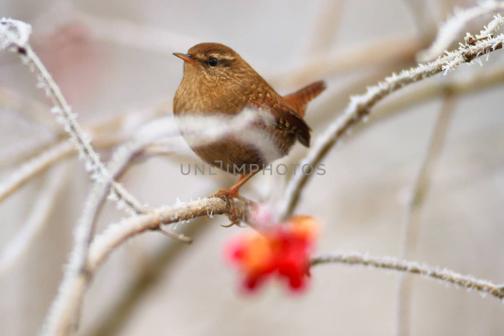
Would you mind estimating how wide the brown bird near (229, 99) is? Roughly is fine. Write numbers in words.

Seven centimetres

Estimate the distance from the camera to the brown bird near (229, 99). Roughly is fine. Write numbers in words.

Thirty centimetres

